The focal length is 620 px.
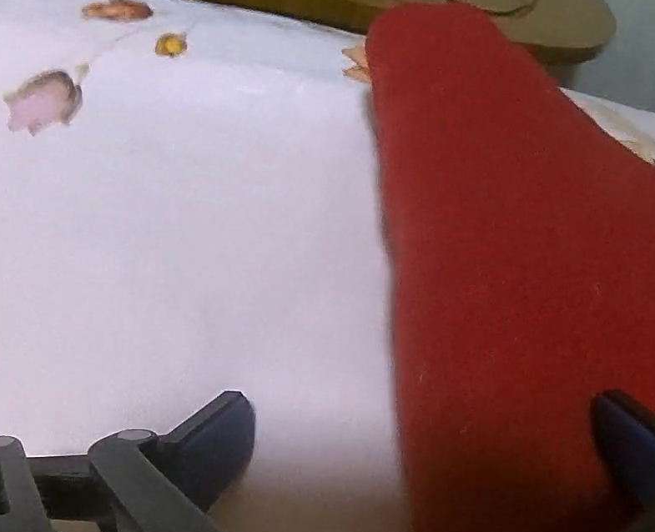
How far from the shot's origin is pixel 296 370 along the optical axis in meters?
0.160

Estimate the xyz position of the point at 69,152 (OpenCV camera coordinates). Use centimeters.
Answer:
(-8.5, -3.6, 19.2)

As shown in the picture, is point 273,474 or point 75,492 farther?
point 273,474

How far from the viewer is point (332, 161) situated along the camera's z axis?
0.225m

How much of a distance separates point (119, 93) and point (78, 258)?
0.273ft

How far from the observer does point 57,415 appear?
0.132 meters

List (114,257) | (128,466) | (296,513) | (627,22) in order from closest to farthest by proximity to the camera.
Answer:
(128,466) < (296,513) < (114,257) < (627,22)

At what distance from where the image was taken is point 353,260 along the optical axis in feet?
0.628

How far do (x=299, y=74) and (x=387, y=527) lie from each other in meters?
0.193

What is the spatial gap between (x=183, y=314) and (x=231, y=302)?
14mm

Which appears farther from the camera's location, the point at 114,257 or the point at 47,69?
the point at 47,69

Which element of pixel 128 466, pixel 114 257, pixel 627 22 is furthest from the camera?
pixel 627 22

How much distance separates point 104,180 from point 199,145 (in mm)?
38

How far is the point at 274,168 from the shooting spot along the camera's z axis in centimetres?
21.4

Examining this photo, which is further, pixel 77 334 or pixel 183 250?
pixel 183 250

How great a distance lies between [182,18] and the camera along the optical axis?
0.278 m

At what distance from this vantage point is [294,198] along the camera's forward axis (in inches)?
8.06

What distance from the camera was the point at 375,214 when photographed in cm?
20.9

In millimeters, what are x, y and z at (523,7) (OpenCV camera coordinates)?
(235, -322, 712)

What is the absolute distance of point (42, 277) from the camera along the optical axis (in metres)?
0.155

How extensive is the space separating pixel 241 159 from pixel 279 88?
0.052m

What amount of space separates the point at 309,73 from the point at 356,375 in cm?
15.5

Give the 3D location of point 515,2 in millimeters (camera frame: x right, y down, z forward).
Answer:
(225, -329, 714)
